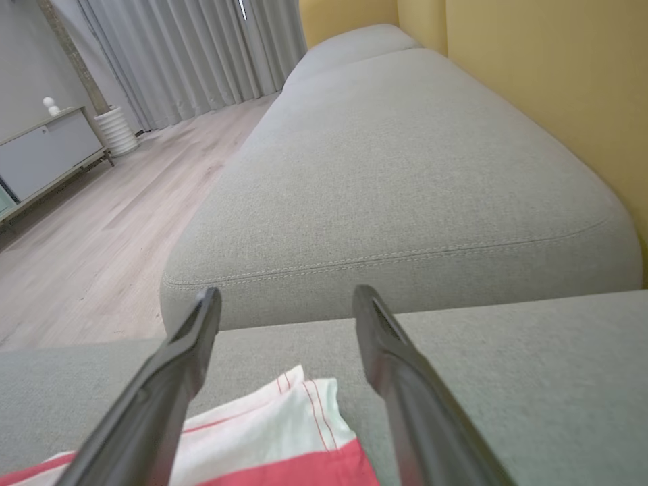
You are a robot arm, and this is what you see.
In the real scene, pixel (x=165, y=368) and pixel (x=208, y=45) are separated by 3627 mm, point to point.
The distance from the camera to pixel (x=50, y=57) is 2509 mm.
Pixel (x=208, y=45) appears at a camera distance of 3037 mm.
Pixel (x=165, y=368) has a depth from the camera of 71 mm.
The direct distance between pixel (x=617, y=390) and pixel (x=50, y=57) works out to 3689 mm.
